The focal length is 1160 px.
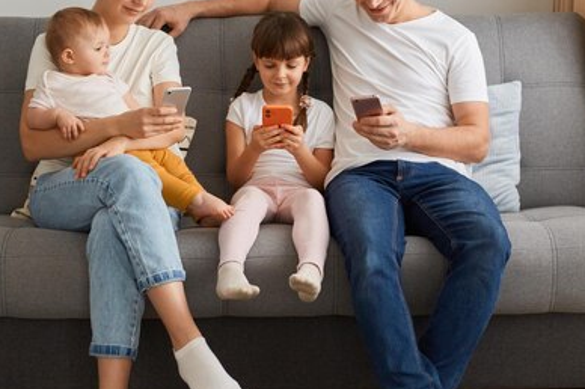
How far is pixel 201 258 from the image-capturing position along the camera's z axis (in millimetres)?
2565

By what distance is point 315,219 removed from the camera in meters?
2.61

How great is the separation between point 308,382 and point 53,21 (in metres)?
1.05

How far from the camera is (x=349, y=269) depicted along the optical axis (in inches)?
99.1

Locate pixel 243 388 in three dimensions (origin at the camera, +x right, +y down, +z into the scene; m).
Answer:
(-0.11, 0.45, 2.68)

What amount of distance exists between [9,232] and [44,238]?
0.33 feet

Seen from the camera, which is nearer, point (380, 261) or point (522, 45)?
point (380, 261)

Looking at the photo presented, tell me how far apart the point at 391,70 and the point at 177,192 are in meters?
0.61

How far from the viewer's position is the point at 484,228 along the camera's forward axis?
8.29ft

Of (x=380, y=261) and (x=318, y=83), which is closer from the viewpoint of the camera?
(x=380, y=261)

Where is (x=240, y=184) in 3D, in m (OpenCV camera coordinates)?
(-0.13, -0.02, 2.89)

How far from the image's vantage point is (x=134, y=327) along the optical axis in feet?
8.07

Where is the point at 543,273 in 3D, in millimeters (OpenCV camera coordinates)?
(555, 175, 2604)

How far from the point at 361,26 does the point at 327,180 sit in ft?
1.35

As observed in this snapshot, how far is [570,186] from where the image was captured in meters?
3.08

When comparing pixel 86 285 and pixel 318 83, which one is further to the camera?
pixel 318 83

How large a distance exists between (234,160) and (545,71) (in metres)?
0.89

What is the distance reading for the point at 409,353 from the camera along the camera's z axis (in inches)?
94.1

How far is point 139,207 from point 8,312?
0.39m

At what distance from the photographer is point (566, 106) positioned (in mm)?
3112

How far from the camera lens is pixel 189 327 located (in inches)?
96.3
